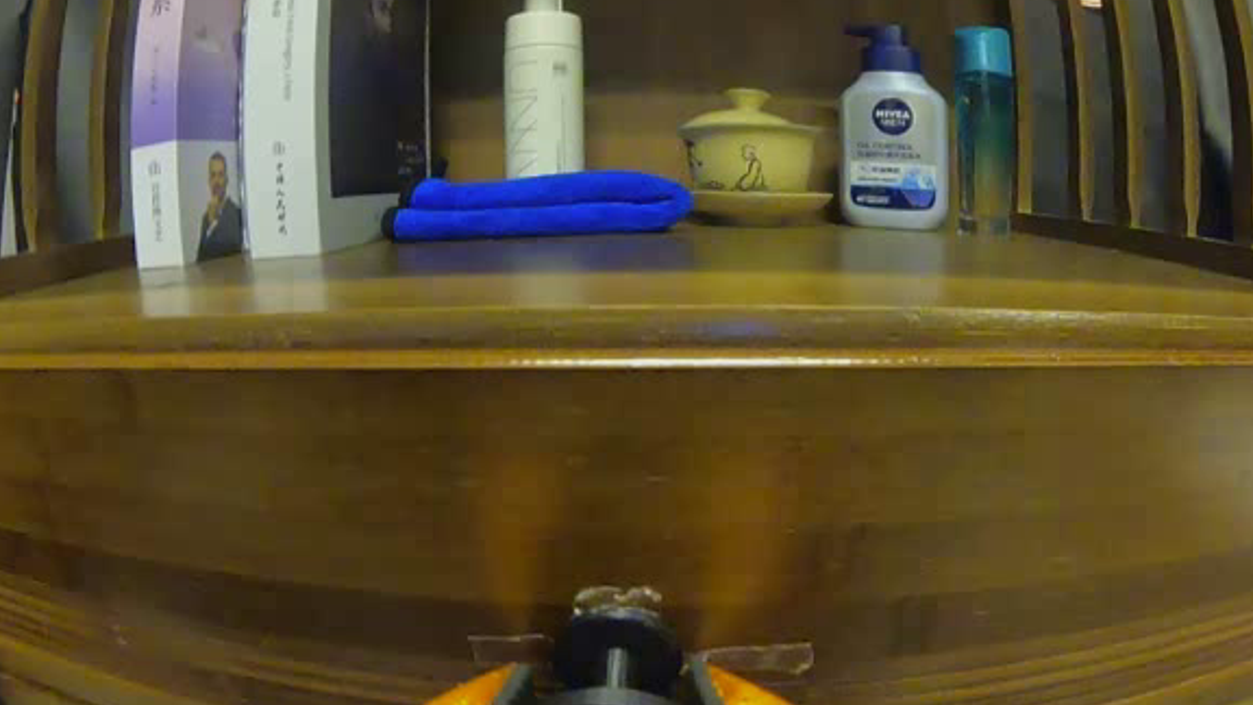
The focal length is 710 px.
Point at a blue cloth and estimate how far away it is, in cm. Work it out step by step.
Location: (592, 199)
Edges: (389, 211), (689, 199)
Apparent size = sqrt((689 - 389)^2 + (211 - 199)^2) = 300 px
Physical size: about 13.5 cm
Depth = focal length * physical size / apparent size = 710 * 13.5 / 300 = 31.9 cm
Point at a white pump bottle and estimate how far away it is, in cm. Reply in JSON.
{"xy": [544, 57], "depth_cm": 33.7}
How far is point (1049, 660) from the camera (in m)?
0.142
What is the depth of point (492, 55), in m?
0.425
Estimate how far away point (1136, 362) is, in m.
0.123
